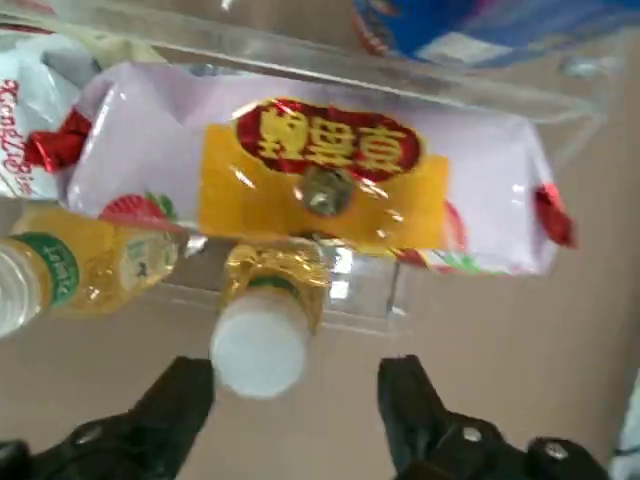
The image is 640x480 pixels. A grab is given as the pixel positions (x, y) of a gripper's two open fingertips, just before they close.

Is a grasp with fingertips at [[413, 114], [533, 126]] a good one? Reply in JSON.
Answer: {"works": false, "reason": "slips"}

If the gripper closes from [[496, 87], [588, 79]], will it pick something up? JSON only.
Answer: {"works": true}

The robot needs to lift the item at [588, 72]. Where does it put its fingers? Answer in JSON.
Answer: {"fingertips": [[539, 119], [545, 50]]}

